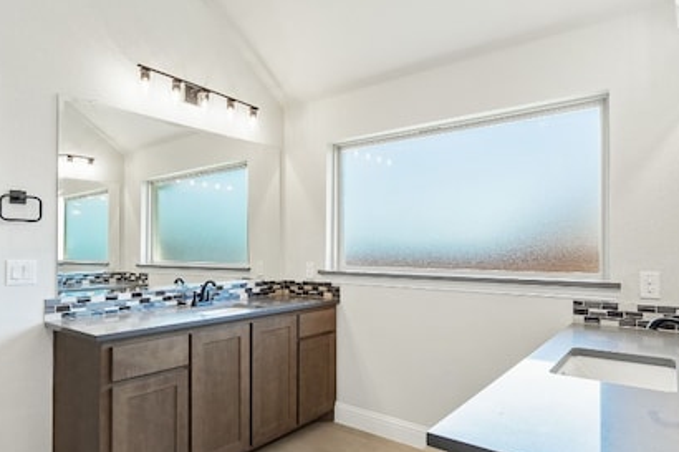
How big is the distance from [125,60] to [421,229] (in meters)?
2.12

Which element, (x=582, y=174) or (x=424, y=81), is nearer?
(x=582, y=174)

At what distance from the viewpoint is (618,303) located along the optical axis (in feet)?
7.21

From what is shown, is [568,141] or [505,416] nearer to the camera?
[505,416]

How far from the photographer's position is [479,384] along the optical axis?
2595 mm

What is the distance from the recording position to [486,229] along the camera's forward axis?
275 cm

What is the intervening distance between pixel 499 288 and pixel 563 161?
0.80 m

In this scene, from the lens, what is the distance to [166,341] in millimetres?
2141

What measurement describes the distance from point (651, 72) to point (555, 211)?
31.2 inches

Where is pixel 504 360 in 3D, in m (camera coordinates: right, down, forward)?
(0.94, 0.77, 2.51)

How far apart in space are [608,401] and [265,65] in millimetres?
3041

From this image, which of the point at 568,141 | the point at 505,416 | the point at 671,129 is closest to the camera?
the point at 505,416

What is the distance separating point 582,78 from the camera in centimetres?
237

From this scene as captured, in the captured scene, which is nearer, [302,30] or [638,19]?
[638,19]

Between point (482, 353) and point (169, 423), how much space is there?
1.76 m

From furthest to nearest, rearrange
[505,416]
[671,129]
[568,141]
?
[568,141], [671,129], [505,416]

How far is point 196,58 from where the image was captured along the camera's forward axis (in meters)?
3.01

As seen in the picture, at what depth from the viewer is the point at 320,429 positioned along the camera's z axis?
10.0 feet

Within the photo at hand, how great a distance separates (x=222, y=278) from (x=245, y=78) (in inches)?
59.7

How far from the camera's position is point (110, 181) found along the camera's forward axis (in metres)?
2.69

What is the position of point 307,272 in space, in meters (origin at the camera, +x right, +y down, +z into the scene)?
(-0.25, 0.37, 3.40)

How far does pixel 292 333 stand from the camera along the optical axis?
287 cm

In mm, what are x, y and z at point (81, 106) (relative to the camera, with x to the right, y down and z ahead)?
(-1422, -652, 2436)
